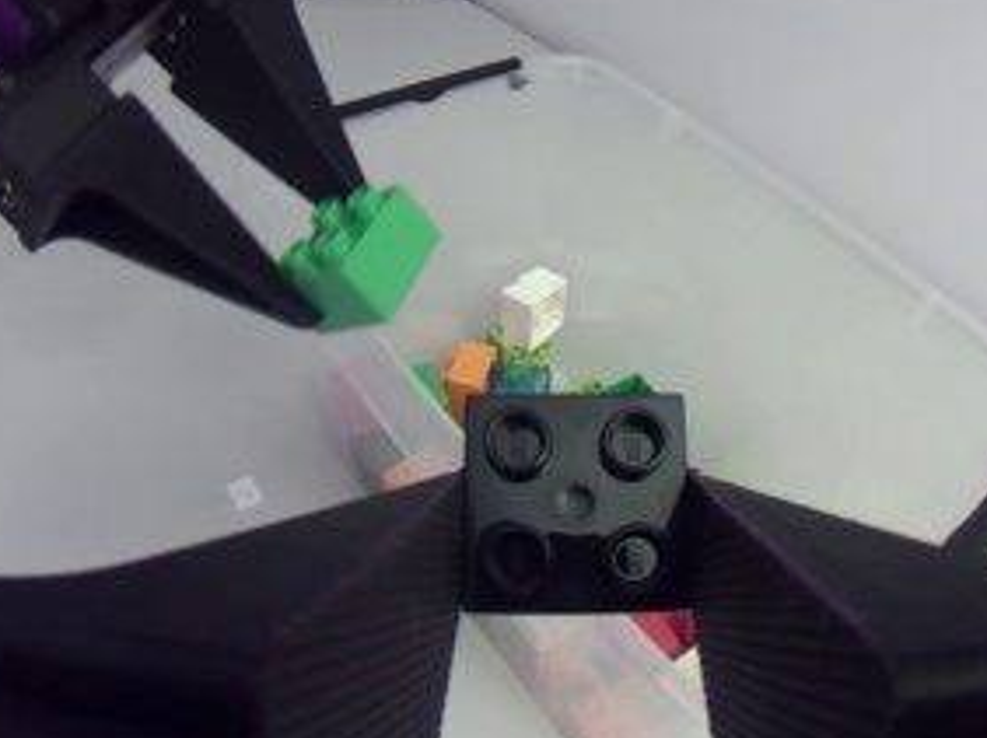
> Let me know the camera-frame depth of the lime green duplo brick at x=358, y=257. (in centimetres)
18.8
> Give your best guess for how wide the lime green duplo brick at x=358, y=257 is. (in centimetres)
3.7
